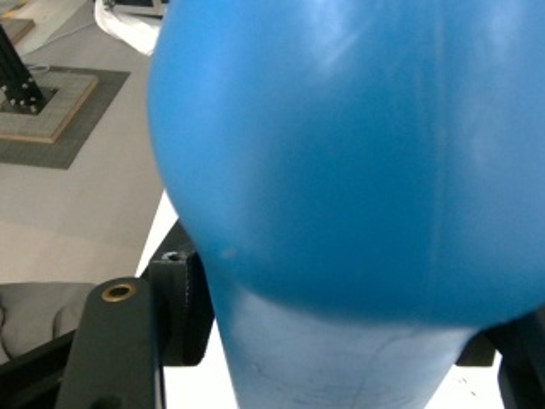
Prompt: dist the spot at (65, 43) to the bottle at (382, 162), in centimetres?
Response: Approximately 223.6 centimetres.

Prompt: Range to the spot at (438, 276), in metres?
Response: 0.045 metres or so.

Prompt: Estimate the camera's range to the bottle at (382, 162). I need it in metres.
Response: Close to 0.041 metres.

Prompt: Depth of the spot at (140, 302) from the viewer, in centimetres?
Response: 6.7 centimetres or so.

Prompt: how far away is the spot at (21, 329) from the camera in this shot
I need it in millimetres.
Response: 359 millimetres or so.

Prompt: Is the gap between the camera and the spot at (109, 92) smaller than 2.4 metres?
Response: Yep.

